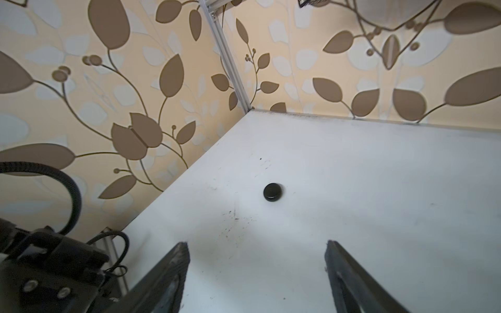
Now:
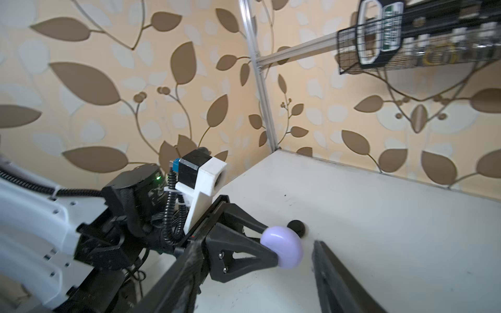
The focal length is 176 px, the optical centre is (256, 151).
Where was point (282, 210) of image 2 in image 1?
[258, 175]
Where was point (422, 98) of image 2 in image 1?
[394, 26]
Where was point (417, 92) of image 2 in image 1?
[388, 20]
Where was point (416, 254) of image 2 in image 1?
[385, 197]
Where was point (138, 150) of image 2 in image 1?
[83, 140]
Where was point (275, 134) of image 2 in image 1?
[245, 94]
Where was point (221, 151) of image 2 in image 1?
[187, 123]
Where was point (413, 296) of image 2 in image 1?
[381, 237]
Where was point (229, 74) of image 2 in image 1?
[175, 27]
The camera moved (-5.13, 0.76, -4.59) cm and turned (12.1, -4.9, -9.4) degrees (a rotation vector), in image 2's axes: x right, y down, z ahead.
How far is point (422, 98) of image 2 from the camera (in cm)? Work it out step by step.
In image 1: (394, 26)
Lens distortion: small, but non-square pixels can throw off triangulation
Depth by eye: about 45.8 cm
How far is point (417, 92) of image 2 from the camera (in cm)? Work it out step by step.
In image 1: (388, 20)
Lens distortion: small, but non-square pixels can throw off triangulation
Depth by eye: about 46.3 cm
